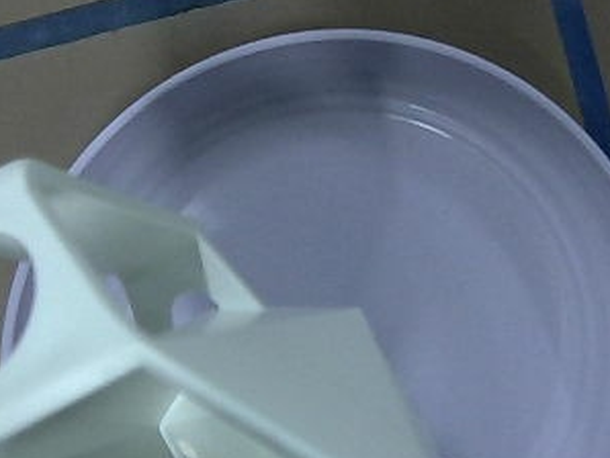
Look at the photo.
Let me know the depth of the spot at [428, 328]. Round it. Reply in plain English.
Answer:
It's roughly 30 cm from the lens.
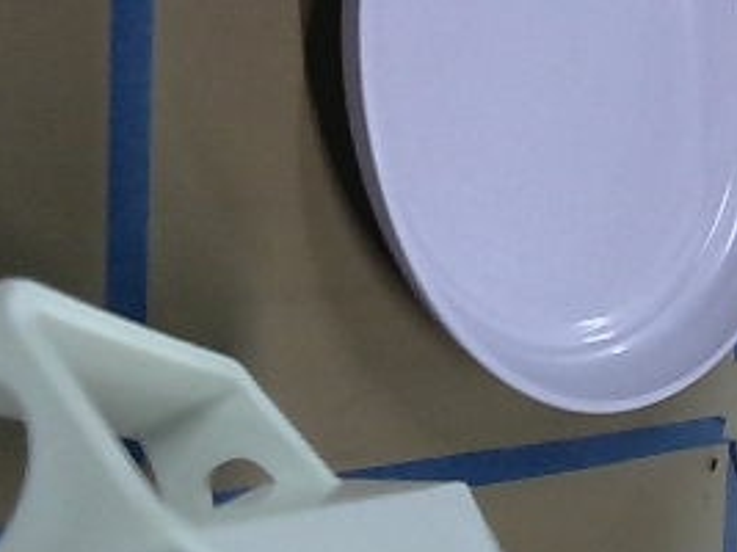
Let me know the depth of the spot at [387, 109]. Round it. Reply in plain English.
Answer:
It's roughly 31 cm from the lens.
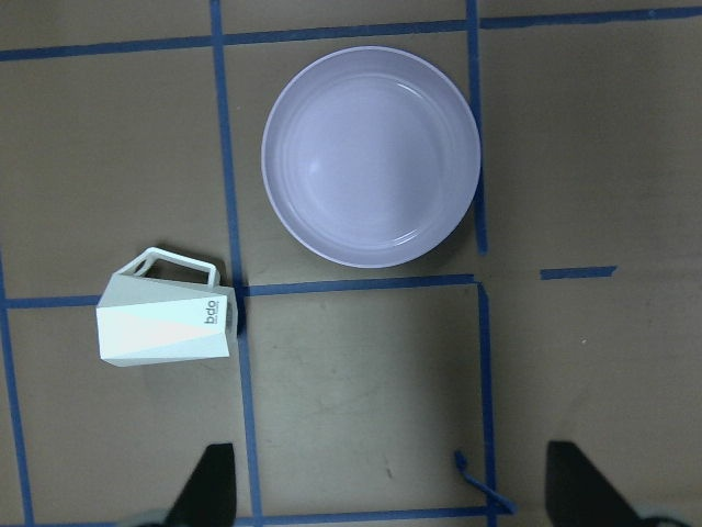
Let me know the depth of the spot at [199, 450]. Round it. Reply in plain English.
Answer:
It's roughly 52 cm from the lens.
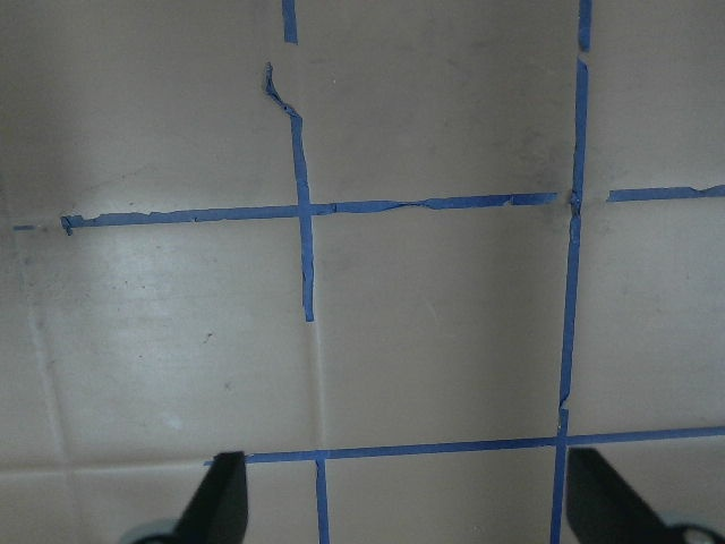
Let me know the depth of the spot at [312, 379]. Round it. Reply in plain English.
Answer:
It's roughly 49 cm from the lens.
